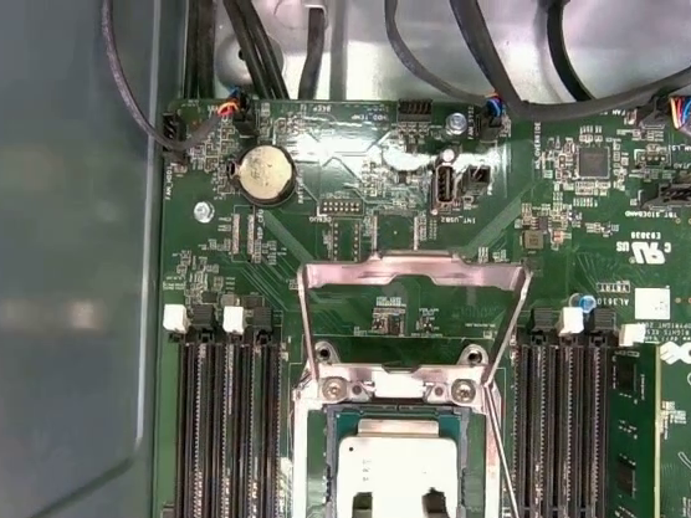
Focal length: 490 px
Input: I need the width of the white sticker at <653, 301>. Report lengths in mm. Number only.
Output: 14
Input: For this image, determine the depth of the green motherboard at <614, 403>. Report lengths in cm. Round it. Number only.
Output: 17
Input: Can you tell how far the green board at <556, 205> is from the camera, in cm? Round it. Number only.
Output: 18
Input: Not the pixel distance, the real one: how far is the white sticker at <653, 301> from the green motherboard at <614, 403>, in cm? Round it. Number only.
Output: 4
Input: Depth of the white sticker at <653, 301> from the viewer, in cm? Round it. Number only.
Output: 18
